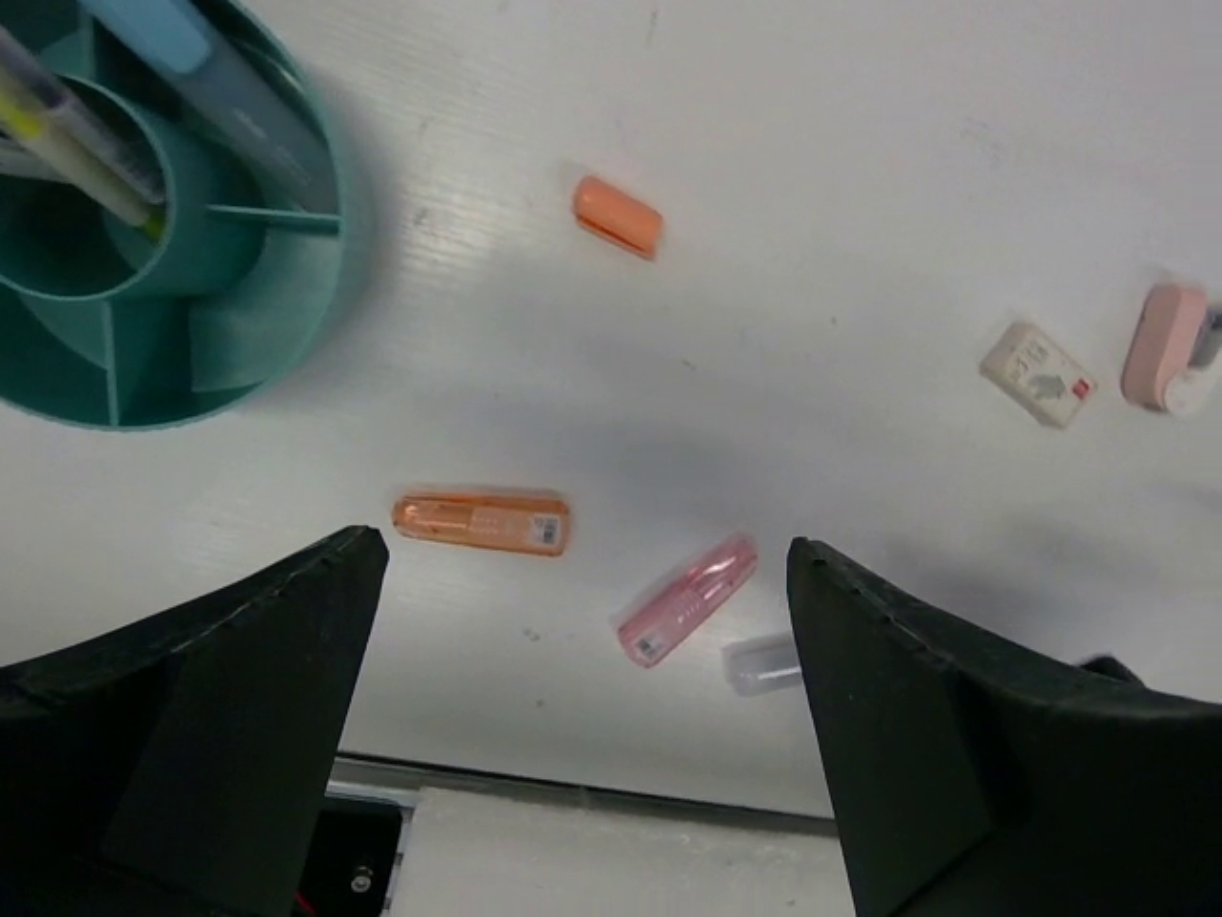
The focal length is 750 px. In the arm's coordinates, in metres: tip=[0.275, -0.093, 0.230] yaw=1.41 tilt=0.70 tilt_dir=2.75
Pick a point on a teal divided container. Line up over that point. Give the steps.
Teal divided container: pixel (128, 333)
Spot straight below the gripper: (513, 407)
Offset right in the image ≈ -0.135 m
Offset up in the image ≈ 0.039 m
Image right, in the arm's axes = (cos(yaw), sin(yaw)) = (cos(1.41), sin(1.41)) = (0.160, 0.987)
Image up, in the arm's axes = (-sin(yaw), cos(yaw)) = (-0.987, 0.160)
Move = offset right · image right + offset up · image up = -0.135 · (0.160, 0.987) + 0.039 · (-0.987, 0.160) = (-0.060, -0.127) m
Target = tip + move = (0.275, -0.093) + (-0.060, -0.127) = (0.215, -0.220) m
Distance to move = √((-0.060)² + (-0.127)²) = 0.140 m
Lined up before moving (within 0.02 m)? 0.140 ≥ 0.02, so no
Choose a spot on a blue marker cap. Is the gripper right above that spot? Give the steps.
Blue marker cap: pixel (167, 33)
Spot straight below the gripper: (513, 407)
Offset right in the image ≈ -0.106 m
Offset up in the image ≈ 0.127 m
Image right, in the arm's axes = (cos(yaw), sin(yaw)) = (cos(1.41), sin(1.41)) = (0.160, 0.987)
Image up, in the arm's axes = (-sin(yaw), cos(yaw)) = (-0.987, 0.160)
Move = offset right · image right + offset up · image up = -0.106 · (0.160, 0.987) + 0.127 · (-0.987, 0.160) = (-0.142, -0.084) m
Target = tip + move = (0.275, -0.093) + (-0.142, -0.084) = (0.133, -0.177) m
Distance to move = √((-0.142)² + (-0.084)²) = 0.165 m
Lined up (within 0.02 m)? 0.165 ≥ 0.02, so no
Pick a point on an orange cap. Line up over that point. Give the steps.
Orange cap: pixel (613, 214)
Spot straight below the gripper: (513, 407)
Offset right in the image ≈ 0.044 m
Offset up in the image ≈ 0.088 m
Image right, in the arm's axes = (cos(yaw), sin(yaw)) = (cos(1.41), sin(1.41)) = (0.160, 0.987)
Image up, in the arm's axes = (-sin(yaw), cos(yaw)) = (-0.987, 0.160)
Move = offset right · image right + offset up · image up = 0.044 · (0.160, 0.987) + 0.088 · (-0.987, 0.160) = (-0.080, 0.058) m
Target = tip + move = (0.275, -0.093) + (-0.080, 0.058) = (0.195, -0.035) m
Distance to move = √((-0.080)² + 0.058²) = 0.099 m
Lined up before moving (within 0.02 m)? 0.099 ≥ 0.02, so no
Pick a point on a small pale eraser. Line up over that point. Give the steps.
Small pale eraser: pixel (1028, 367)
Spot straight below the gripper: (513, 407)
Offset right in the image ≈ 0.261 m
Offset up in the image ≈ 0.019 m
Image right, in the arm's axes = (cos(yaw), sin(yaw)) = (cos(1.41), sin(1.41)) = (0.160, 0.987)
Image up, in the arm's axes = (-sin(yaw), cos(yaw)) = (-0.987, 0.160)
Move = offset right · image right + offset up · image up = 0.261 · (0.160, 0.987) + 0.019 · (-0.987, 0.160) = (0.023, 0.261) m
Target = tip + move = (0.275, -0.093) + (0.023, 0.261) = (0.298, 0.168) m
Distance to move = √(0.023² + 0.261²) = 0.262 m
Lined up before moving (within 0.02 m)? 0.262 ≥ 0.02, so no
